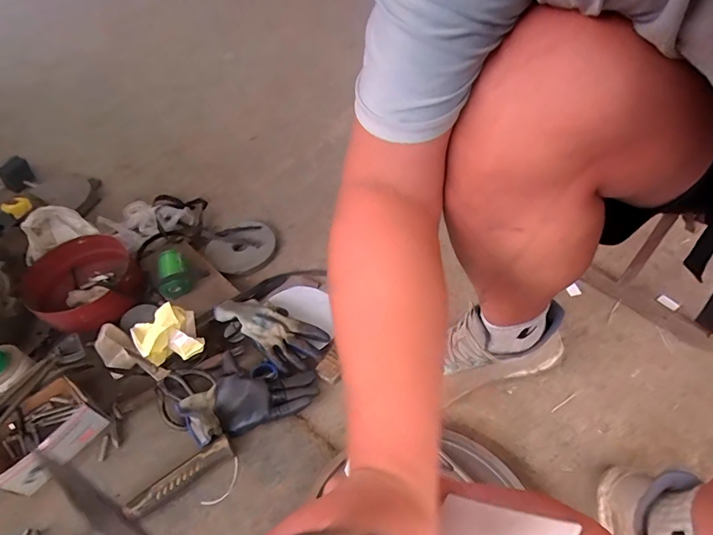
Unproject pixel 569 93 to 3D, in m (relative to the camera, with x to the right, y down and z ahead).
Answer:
(0.126, -0.103, 0.243)

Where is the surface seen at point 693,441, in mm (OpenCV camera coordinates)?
(503, 259, 614)

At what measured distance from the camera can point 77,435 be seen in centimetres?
65.9

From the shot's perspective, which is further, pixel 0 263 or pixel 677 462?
pixel 0 263

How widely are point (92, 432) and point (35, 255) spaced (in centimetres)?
49.5

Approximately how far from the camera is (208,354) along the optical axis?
0.788m

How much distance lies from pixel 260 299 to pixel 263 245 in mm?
156

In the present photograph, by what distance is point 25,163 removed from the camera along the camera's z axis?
1398 mm

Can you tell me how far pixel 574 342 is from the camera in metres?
0.734

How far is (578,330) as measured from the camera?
2.451 ft

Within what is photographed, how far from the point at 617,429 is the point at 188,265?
81.6 cm

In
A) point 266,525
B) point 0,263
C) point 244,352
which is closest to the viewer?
point 266,525

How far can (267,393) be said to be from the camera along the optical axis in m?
0.674

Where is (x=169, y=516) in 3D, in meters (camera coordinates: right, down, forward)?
(-0.276, 0.368, 0.609)

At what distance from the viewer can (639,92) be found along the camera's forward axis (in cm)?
23.9

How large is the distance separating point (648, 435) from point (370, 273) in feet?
1.901

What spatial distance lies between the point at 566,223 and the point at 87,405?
2.390 feet

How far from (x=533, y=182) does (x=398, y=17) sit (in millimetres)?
141

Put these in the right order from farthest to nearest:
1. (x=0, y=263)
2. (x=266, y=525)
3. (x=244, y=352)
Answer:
(x=0, y=263) → (x=244, y=352) → (x=266, y=525)

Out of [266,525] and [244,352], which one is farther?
[244,352]

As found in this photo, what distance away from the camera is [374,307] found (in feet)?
1.013

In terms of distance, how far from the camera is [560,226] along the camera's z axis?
0.327m

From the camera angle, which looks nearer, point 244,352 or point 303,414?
point 303,414
